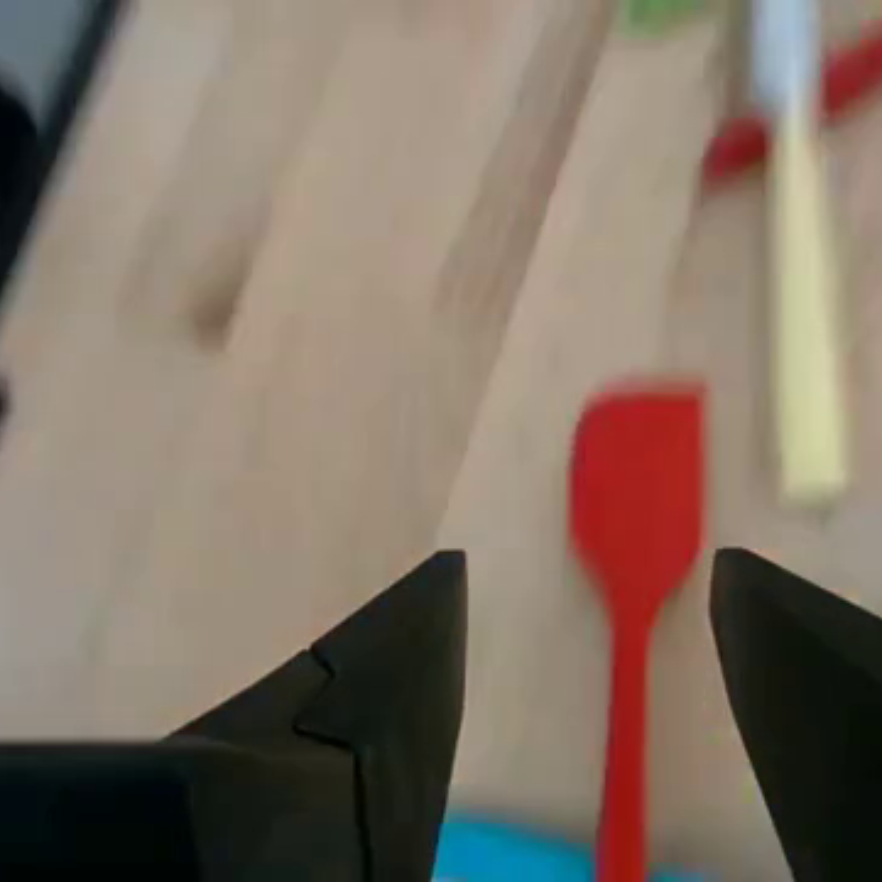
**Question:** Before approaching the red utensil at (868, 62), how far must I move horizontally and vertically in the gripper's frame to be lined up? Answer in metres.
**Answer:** You'd move 0.095 metres right and 0.081 metres up.

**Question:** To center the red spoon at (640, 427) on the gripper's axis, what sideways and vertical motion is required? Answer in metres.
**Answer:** Go 0.028 metres right and 0.022 metres down.

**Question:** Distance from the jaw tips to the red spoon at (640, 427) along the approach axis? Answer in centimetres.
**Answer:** Around 12.8 centimetres forward.

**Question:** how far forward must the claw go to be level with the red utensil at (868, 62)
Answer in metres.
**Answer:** I'd say 0.161 metres.

